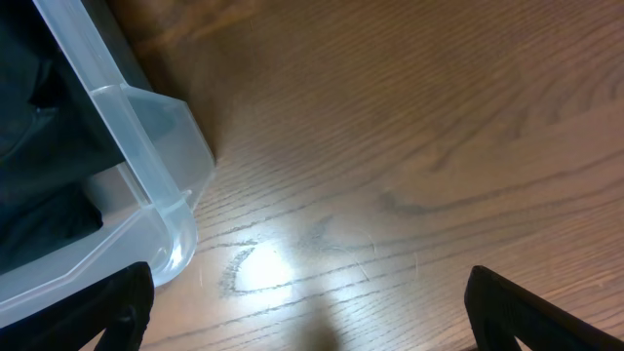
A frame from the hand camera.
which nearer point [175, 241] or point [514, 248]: point [175, 241]
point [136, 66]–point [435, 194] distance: 10.8 inches
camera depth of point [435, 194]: 11.3 inches
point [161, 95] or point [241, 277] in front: point [161, 95]
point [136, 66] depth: 9.7 inches
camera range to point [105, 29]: 9.1 inches
